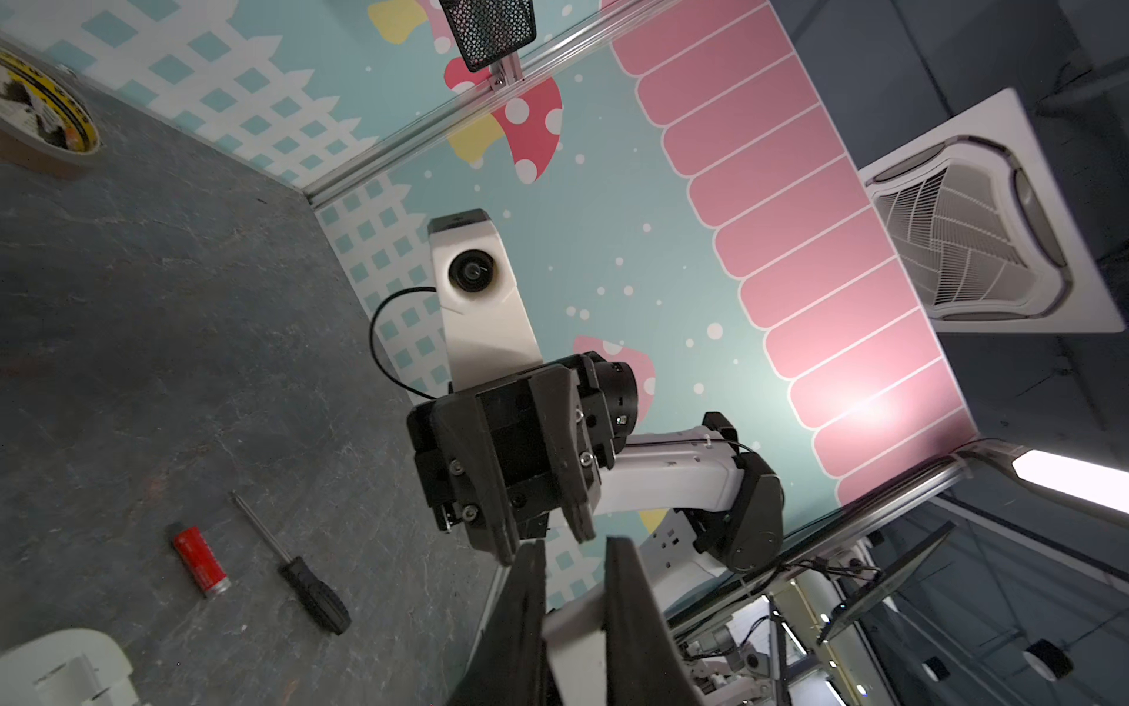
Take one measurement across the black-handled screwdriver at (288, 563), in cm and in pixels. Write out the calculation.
Physical size ≈ 14.1 cm
Opposite edges: (232, 498), (345, 630)
Size in pixels = √((345 - 232)² + (630 - 498)²) = 174 px
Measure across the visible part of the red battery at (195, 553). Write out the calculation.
Physical size ≈ 4.7 cm
Opposite edges: (182, 531), (220, 593)
Size in pixels = √((220 - 182)² + (593 - 531)²) = 73 px
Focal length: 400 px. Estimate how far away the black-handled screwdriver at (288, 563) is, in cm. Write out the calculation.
Depth = focal length × physical size / size in pixels = 400 × 14.1 / 174 = 32.4 cm
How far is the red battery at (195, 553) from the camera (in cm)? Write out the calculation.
Depth = focal length × physical size / size in pixels = 400 × 4.7 / 73 = 25.8 cm
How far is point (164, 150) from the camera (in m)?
0.43
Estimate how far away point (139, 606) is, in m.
0.24
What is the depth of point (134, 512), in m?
0.26
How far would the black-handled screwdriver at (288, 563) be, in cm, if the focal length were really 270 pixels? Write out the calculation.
Depth = focal length × physical size / size in pixels = 270 × 14.1 / 174 = 21.9 cm
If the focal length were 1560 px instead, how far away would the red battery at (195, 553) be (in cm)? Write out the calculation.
Depth = focal length × physical size / size in pixels = 1560 × 4.7 / 73 = 100.4 cm
